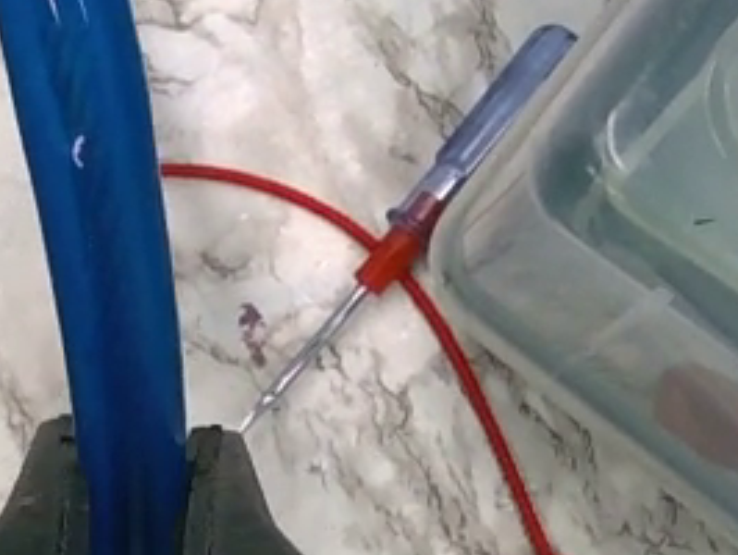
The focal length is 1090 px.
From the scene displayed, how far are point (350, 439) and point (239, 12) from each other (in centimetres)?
17.6

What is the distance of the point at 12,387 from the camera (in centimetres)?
41.6

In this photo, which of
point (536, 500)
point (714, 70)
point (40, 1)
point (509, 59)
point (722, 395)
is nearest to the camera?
point (40, 1)

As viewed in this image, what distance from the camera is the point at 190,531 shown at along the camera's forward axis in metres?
0.103

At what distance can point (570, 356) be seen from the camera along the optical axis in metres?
0.285

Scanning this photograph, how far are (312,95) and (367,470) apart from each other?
147 millimetres

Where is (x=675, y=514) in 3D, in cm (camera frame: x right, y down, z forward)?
(10.8, 8.5, 40.4)

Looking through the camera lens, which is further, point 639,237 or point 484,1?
point 484,1

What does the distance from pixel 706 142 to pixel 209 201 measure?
0.253m

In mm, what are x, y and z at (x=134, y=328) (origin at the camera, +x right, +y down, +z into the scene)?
(-24, 5, 108)

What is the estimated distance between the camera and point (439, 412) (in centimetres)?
41.2

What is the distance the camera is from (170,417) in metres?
0.114

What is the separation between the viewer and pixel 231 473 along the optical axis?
12.1cm

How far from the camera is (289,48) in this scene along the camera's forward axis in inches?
17.21

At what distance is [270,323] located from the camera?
419mm

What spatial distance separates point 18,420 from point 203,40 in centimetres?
17.0

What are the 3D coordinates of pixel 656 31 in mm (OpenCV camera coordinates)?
(53, -46, 215)

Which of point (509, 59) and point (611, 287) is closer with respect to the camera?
point (611, 287)

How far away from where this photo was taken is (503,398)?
413 mm

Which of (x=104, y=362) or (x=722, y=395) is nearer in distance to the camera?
(x=104, y=362)

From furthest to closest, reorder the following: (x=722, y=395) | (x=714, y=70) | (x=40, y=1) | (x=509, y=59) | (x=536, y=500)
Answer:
(x=509, y=59) → (x=536, y=500) → (x=722, y=395) → (x=714, y=70) → (x=40, y=1)

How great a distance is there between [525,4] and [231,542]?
370mm

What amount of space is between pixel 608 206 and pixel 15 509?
0.137 meters
